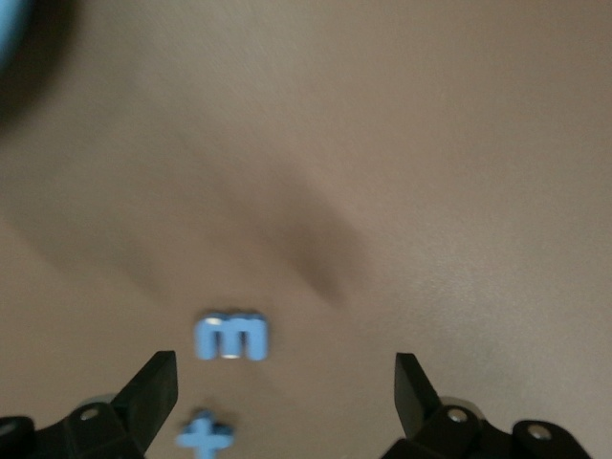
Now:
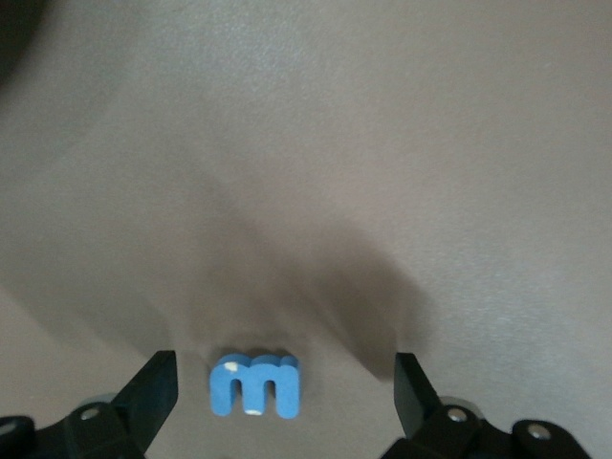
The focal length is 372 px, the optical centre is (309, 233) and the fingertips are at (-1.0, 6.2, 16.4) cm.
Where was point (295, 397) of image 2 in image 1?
[264, 343]
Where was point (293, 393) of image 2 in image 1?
[262, 340]
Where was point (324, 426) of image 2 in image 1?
[287, 366]
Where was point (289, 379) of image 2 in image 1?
[259, 329]
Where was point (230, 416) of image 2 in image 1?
[211, 360]
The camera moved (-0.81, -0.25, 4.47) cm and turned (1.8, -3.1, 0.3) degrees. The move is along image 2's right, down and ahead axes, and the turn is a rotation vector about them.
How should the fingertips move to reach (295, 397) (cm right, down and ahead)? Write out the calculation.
Match in image 1: (264, 343)
Lens distortion: small
With the camera's turn undone = (264, 343) rotated by (-1.8, 3.1, -0.3) degrees = (285, 355)
Disparity in y = 355 - 397 = -42 px
Pixels from centre = 355 - 233 = 122 px
Depth = (focal length · move down - pixels from centre · move ahead) / disparity = (372 · (-0.25) - 122 · 4.47) / (-42) = (-93 - 545.34) / (-42) = -638.34 / (-42) = 15.2 cm
Right of the camera = (x - centre x) · depth / focal length = (295 - 309) · 15.2 / 372 = -0.6 cm
Down from the camera = (y - centre y) · depth / focal length = (397 - 233) · 15.2 / 372 = 6.7 cm
From the fingertips = (right, down, depth) - fingertips = (-0.6, 6.7, 15.2) - (-1.0, 6.2, 16.4) = (0.4, 0.5, -1.2) cm
Would the fingertips close on that exact spot? yes
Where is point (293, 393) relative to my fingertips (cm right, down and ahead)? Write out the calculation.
Match in image 1: (262, 340)
Lens distortion: small
With the camera's turn undone = (262, 340) rotated by (-1.8, 3.1, -0.3) degrees = (283, 352)
Disparity in y = 352 - 393 = -41 px
Pixels from centre = 352 - 233 = 119 px
Depth = (focal length · move down - pixels from centre · move ahead) / disparity = (372 · (-0.25) - 119 · 4.47) / (-41) = (-93 - 531.93) / (-41) = -624.93 / (-41) = 15.2 cm
Right of the camera = (x - centre x) · depth / focal length = (293 - 309) · 15.2 / 372 = -0.7 cm
Down from the camera = (y - centre y) · depth / focal length = (393 - 233) · 15.2 / 372 = 6.5 cm
From the fingertips = (right, down, depth) - fingertips = (-0.7, 6.5, 15.2) - (-1.0, 6.2, 16.4) = (0.3, 0.3, -1.2) cm
Would the fingertips close on that exact spot? yes
